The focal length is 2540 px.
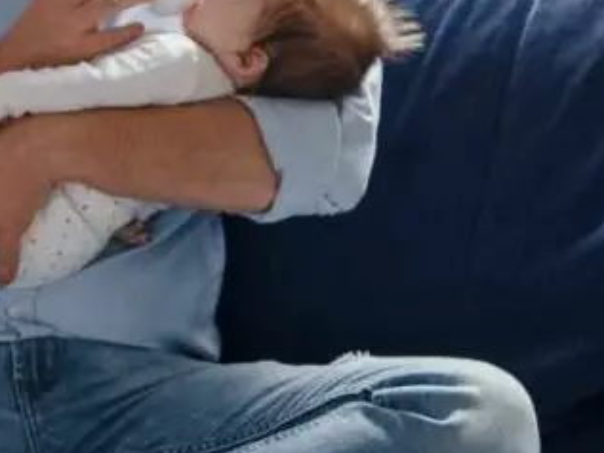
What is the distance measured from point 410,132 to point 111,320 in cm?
34

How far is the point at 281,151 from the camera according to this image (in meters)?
2.12

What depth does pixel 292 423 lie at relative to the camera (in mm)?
2131

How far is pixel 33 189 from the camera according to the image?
2113 millimetres

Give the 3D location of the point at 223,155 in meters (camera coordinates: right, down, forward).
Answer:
(-0.06, -0.06, 2.11)

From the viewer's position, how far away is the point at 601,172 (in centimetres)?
229

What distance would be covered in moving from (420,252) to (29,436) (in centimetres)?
42

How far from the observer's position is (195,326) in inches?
90.6

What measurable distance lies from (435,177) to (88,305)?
36cm

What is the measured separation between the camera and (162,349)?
2.26 meters

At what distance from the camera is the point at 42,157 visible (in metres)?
2.11

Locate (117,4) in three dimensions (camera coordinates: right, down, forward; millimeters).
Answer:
(-152, -182, 2080)

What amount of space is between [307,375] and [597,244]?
0.96 ft

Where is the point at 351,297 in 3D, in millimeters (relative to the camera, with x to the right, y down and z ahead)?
(46, 66, 2373)

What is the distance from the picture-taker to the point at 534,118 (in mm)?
2319

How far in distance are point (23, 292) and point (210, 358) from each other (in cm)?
21

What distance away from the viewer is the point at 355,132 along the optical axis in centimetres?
217

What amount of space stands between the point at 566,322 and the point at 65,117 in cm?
50
